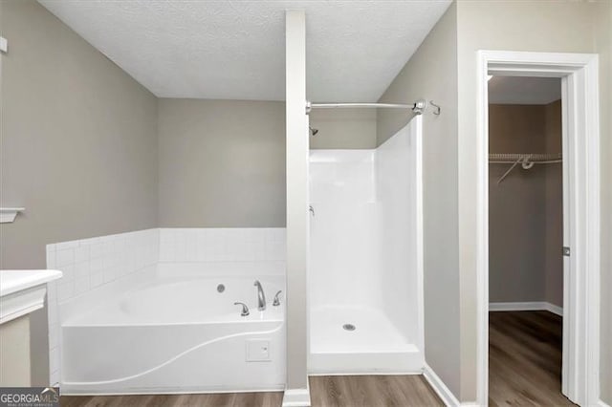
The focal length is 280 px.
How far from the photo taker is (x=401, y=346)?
209 cm

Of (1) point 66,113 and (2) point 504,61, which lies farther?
(1) point 66,113

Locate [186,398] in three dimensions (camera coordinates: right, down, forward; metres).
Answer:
(-0.74, 1.22, 1.76)

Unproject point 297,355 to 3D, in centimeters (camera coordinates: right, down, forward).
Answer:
(-5, 91, 168)

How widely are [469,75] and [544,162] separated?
2.17m

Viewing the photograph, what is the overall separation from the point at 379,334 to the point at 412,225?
969mm

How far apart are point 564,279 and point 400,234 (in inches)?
42.2

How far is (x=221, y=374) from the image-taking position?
5.98ft

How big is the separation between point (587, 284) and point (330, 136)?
2.41 metres

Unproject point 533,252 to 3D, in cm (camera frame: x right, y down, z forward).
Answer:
(255, 55, 317)

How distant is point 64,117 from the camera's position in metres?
1.83

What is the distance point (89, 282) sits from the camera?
2.06 metres

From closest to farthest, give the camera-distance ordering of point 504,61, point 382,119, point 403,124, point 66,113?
point 504,61 < point 66,113 < point 403,124 < point 382,119

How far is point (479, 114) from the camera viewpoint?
61.3 inches

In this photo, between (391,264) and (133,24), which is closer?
(133,24)

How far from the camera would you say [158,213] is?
3.06 metres

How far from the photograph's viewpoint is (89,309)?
2.02 meters

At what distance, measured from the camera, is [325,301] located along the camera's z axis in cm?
306

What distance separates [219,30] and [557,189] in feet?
12.0

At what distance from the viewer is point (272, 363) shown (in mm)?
1843

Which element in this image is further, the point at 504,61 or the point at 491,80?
the point at 491,80

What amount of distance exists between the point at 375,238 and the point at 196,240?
1.94m

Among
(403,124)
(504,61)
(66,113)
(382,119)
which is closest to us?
(504,61)
